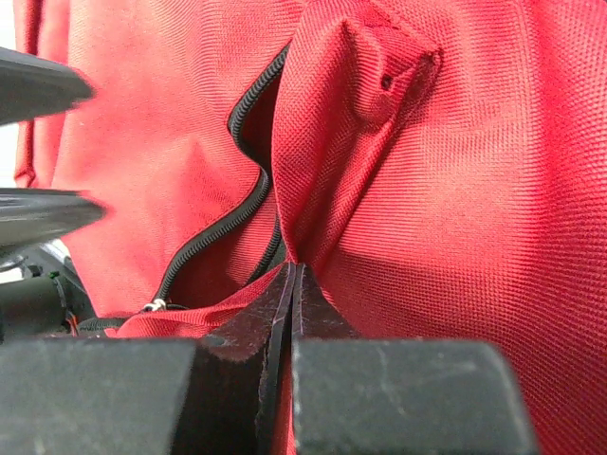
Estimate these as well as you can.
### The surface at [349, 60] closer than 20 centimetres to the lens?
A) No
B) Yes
B

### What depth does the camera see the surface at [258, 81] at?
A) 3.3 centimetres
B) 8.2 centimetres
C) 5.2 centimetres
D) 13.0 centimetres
D

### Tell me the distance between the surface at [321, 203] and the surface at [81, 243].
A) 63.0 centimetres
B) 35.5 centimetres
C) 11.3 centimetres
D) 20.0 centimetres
D

